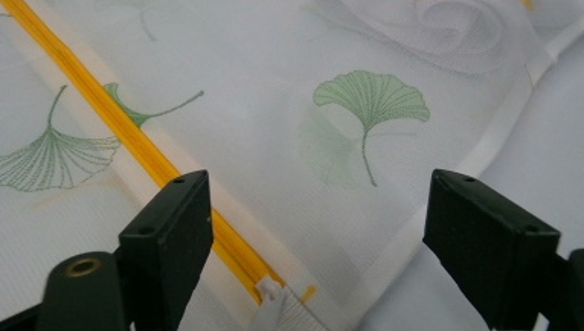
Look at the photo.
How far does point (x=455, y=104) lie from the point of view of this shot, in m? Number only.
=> 0.184
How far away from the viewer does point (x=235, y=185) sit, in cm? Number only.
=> 14.7
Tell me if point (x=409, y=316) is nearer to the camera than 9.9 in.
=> Yes
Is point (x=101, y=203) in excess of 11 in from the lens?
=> No
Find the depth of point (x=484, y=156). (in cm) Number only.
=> 16.9
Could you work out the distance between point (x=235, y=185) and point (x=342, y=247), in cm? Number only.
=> 5.3
